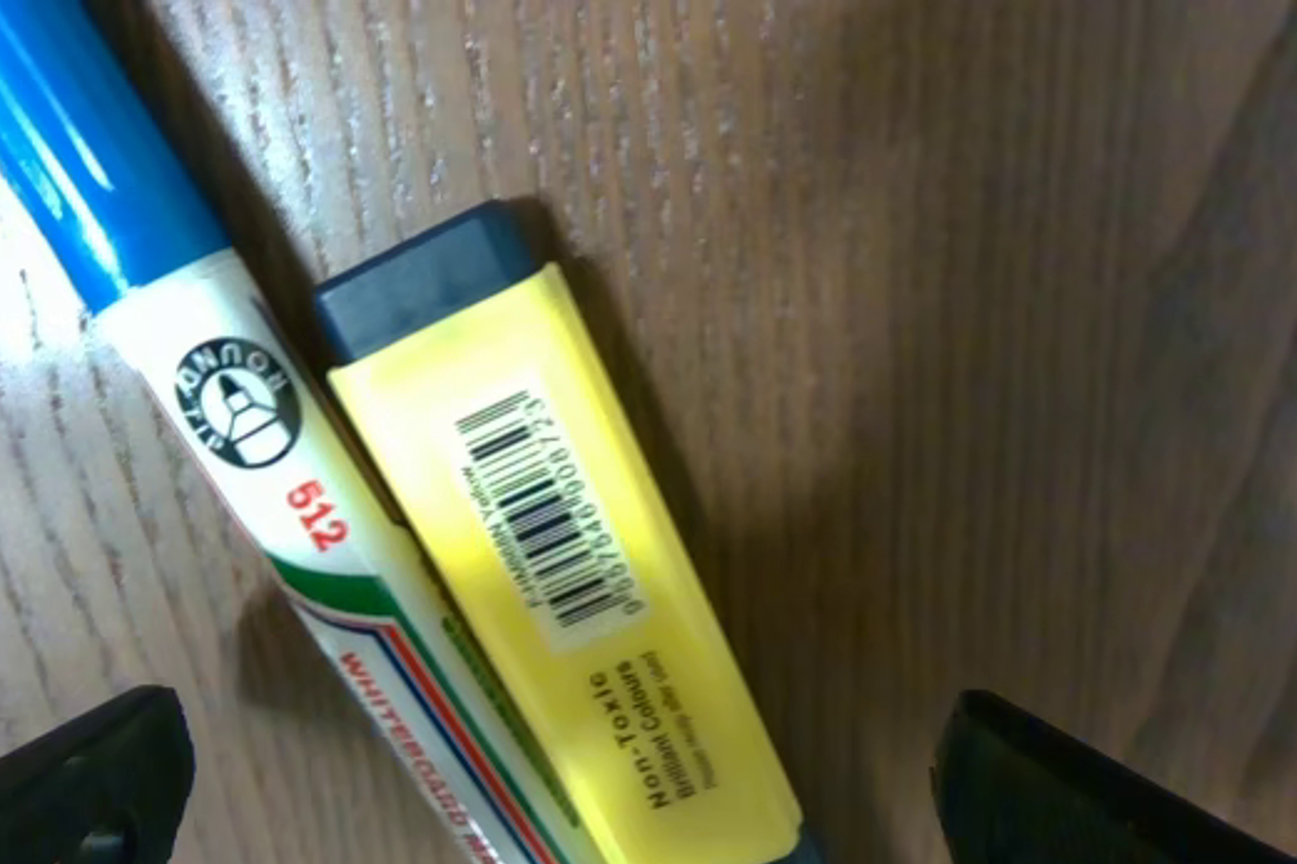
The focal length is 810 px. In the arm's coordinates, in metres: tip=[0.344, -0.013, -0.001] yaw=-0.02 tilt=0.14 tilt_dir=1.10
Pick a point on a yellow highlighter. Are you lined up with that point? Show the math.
Yellow highlighter: at (553, 549)
Where the gripper would land: (548, 735)
Error right in the image ≈ 0.000 m
Error up in the image ≈ 0.026 m
Image right, in the arm's axes = (cos(yaw), sin(yaw)) = (cos(-0.02), sin(-0.02)) = (1.000, -0.020)
Image up, in the arm's axes = (-sin(yaw), cos(yaw)) = (0.020, 1.000)
Move = error right * image right + error up * image up = 0.000 * (1.000, -0.020) + 0.026 * (0.020, 1.000) = (0.001, 0.026) m
Goal = tip + move = (0.344, -0.013) + (0.001, 0.026) = (0.345, 0.013) m
Length of the move = sqrt(0.001^2 + 0.026^2) = 0.026 m
Lined up (within 0.02 m)? 0.026 >= 0.02, so no
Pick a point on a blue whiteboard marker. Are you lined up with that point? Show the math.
Blue whiteboard marker: at (230, 427)
Where the gripper would land: (548, 735)
Error right in the image ≈ -0.033 m
Error up in the image ≈ 0.038 m
Image right, in the arm's axes = (cos(yaw), sin(yaw)) = (cos(-0.02), sin(-0.02)) = (1.000, -0.020)
Image up, in the arm's axes = (-sin(yaw), cos(yaw)) = (0.020, 1.000)
Move = error right * image right + error up * image up = -0.033 * (1.000, -0.020) + 0.038 * (0.020, 1.000) = (-0.032, 0.039) m
Goal = tip + move = (0.344, -0.013) + (-0.032, 0.039) = (0.312, 0.026) m
Length of the move = sqrt((-0.032)^2 + 0.039^2) = 0.050 m
Lined up (within 0.02 m)? 0.050 >= 0.02, so no
